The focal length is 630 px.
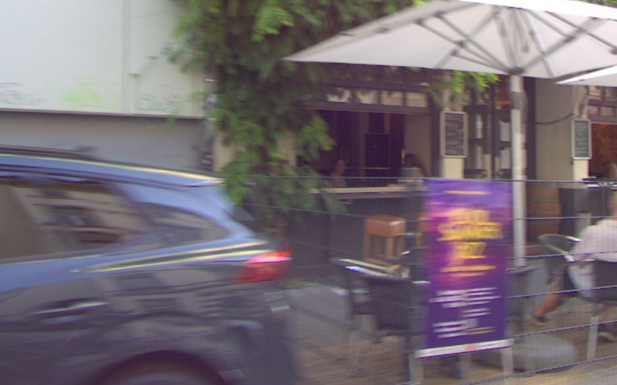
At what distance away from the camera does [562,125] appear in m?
10.2

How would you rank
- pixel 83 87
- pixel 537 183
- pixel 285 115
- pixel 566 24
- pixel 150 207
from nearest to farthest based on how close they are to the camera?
pixel 150 207
pixel 566 24
pixel 83 87
pixel 285 115
pixel 537 183

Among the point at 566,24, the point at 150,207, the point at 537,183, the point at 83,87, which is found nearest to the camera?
the point at 150,207

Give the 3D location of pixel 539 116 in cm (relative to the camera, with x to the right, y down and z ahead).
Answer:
(393, -125, 1060)

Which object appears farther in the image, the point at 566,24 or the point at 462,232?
the point at 566,24

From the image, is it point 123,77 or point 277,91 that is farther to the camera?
point 277,91

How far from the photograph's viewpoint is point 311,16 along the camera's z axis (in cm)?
587

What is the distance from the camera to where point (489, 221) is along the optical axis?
10.8 feet

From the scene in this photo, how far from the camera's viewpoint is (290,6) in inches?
233

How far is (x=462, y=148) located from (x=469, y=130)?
1.27 meters

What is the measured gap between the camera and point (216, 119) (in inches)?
279

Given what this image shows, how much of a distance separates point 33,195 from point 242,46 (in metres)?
4.50

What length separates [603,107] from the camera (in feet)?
41.7

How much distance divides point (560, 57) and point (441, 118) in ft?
9.59

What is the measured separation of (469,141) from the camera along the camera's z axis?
1001 centimetres

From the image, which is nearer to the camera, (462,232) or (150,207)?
(150,207)

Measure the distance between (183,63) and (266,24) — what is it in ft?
3.34

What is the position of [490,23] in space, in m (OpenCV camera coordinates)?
(1.48, -1.33, 5.04)

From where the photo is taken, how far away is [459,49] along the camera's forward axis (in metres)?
5.32

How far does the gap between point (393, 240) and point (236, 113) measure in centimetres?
253

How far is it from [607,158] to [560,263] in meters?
7.07

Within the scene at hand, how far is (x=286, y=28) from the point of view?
6189 millimetres

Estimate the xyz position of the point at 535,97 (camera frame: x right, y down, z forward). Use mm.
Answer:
(3901, -1572, 10645)
